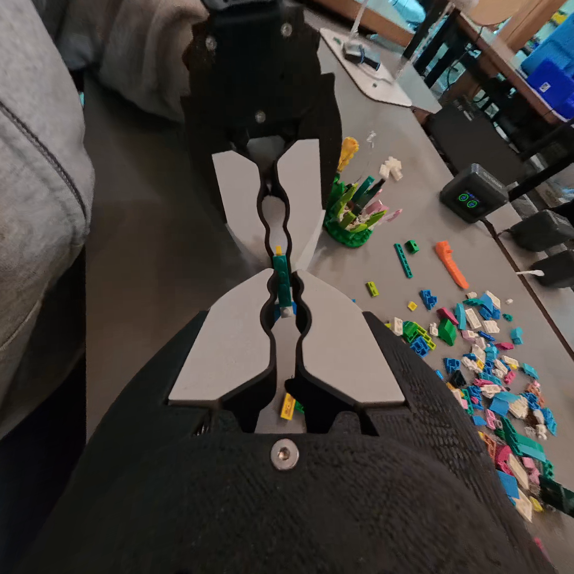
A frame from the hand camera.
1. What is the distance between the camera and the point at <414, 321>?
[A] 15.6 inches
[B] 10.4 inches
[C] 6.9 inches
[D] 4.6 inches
[B]
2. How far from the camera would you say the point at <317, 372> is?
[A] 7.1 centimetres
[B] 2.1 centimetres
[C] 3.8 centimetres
[A]
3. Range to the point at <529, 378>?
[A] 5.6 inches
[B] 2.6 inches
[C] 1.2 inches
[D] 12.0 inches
[D]
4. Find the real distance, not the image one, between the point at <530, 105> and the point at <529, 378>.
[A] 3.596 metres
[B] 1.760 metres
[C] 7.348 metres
[B]
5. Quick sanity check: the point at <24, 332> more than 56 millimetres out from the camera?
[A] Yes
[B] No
[A]
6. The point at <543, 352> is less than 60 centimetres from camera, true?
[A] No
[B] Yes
[B]
